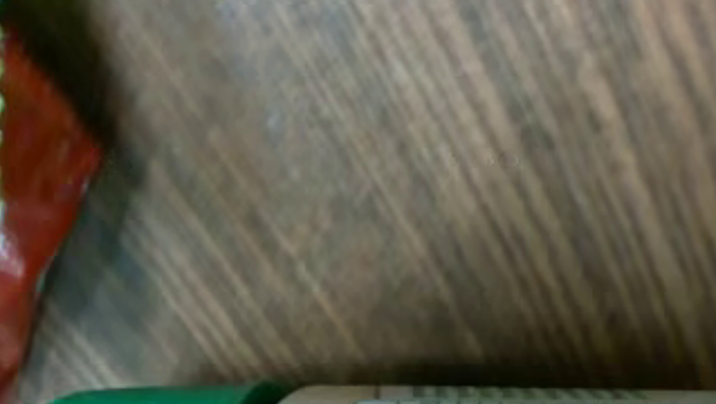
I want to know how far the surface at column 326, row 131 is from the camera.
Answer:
8.9 centimetres.
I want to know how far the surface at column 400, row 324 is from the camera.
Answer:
9.8 centimetres.
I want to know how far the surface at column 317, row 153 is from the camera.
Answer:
9.0 centimetres.
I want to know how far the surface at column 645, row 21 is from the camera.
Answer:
7.9 centimetres.
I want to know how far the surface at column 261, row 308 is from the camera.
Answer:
10.0 centimetres.
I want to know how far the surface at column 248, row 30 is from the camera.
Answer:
8.6 centimetres.
